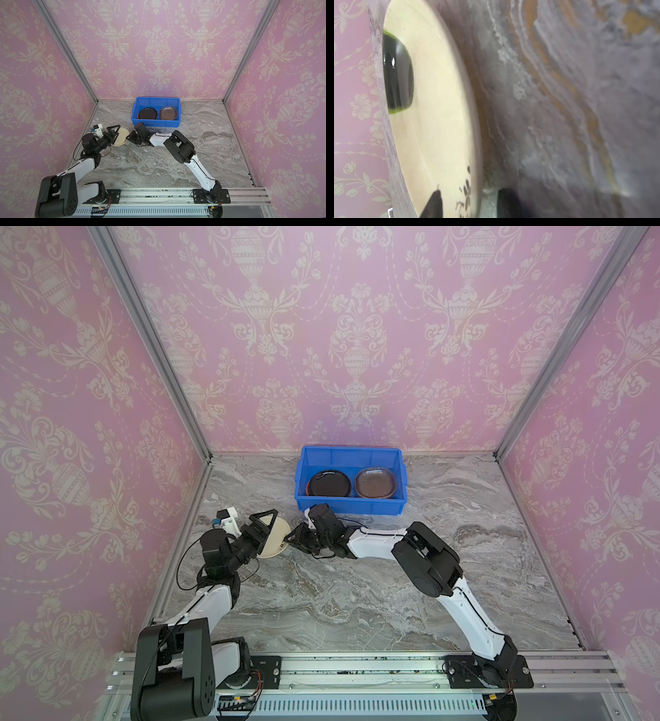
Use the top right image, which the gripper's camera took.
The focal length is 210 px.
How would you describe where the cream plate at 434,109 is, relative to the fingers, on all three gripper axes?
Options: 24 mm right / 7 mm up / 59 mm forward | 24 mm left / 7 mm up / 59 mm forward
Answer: 24 mm left / 7 mm up / 59 mm forward
